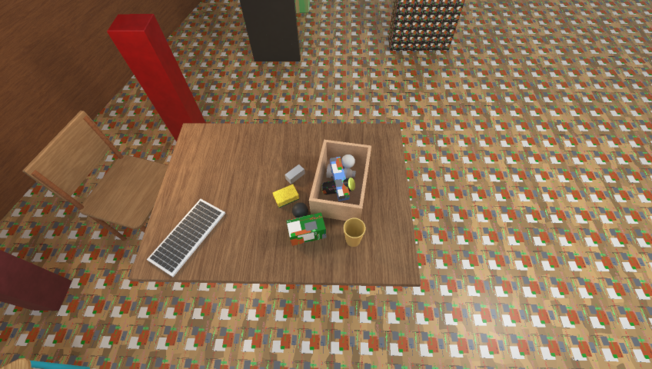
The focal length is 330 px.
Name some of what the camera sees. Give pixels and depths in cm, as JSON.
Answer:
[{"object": "keyboard", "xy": [186, 237], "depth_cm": 126.1}, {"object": "box", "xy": [306, 228], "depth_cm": 119.8}, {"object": "can", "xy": [332, 186], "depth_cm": 130.5}, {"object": "sponge", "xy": [286, 195], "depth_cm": 133.0}]

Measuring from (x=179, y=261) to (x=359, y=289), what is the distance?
3.904ft

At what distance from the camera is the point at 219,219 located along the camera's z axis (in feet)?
4.299

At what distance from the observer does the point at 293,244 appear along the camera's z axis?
4.061 ft

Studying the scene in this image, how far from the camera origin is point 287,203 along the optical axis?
1.340 metres

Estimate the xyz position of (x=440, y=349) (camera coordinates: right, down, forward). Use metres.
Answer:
(0.650, 0.939, 1.859)

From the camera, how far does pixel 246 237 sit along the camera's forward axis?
1273mm

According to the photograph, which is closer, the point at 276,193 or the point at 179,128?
the point at 276,193

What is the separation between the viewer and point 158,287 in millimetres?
2093

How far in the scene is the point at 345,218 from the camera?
50.65 inches

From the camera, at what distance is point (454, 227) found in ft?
7.431

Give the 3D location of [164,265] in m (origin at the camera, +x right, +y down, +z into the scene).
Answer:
(-0.593, 0.299, 1.203)

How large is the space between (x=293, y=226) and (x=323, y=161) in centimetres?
31.4

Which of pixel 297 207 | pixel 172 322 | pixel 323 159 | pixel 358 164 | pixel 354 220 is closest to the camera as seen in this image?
pixel 354 220

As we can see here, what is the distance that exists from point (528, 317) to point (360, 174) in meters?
1.441

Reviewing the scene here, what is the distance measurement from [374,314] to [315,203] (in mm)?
1083

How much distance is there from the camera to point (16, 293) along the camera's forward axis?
175.6 cm

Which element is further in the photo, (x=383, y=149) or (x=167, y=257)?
(x=383, y=149)
